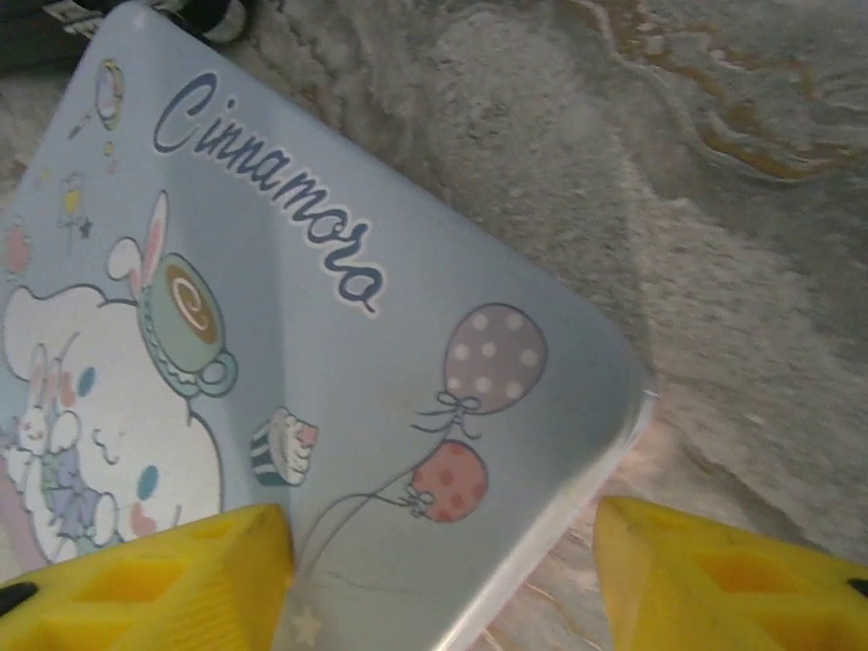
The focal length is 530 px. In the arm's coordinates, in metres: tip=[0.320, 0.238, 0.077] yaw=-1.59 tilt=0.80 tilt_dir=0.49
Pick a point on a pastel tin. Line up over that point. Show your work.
Pastel tin: at (248, 319)
Going straight down, the gripper lands at: (442, 526)
Error right in the picture ~ -0.040 m
Error up in the picture ~ 0.040 m
Picture right, in the arm's axes = (cos(yaw), sin(yaw)) = (cos(-1.59), sin(-1.59)) = (-0.019, -1.000)
Picture up, in the arm's axes = (-sin(yaw), cos(yaw)) = (1.000, -0.019)
Move = error right * picture right + error up * picture up = -0.040 * (-0.019, -1.000) + 0.040 * (1.000, -0.019) = (0.041, 0.039) m
Goal = tip + move = (0.320, 0.238) + (0.041, 0.039) = (0.361, 0.277) m
Distance to move = sqrt(0.041**2 + 0.039**2) = 0.057 m
Lined up already (within 0.02 m)? 0.057 >= 0.02, so no
